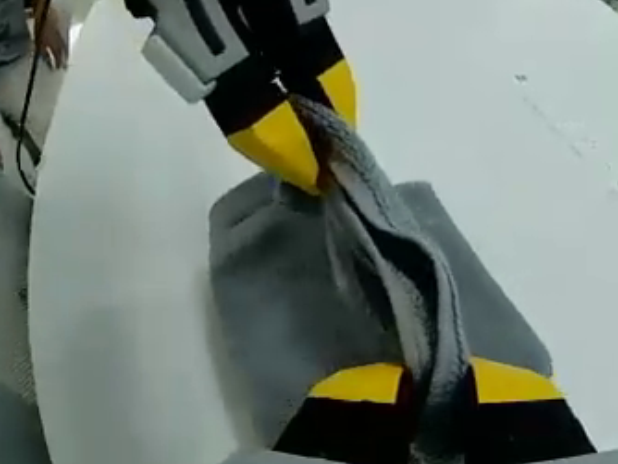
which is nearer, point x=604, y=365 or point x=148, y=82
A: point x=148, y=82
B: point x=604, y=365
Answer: B
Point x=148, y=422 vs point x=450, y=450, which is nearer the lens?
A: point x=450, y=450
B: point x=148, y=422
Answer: A
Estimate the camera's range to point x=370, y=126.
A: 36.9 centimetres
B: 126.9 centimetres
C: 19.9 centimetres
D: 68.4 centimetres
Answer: A
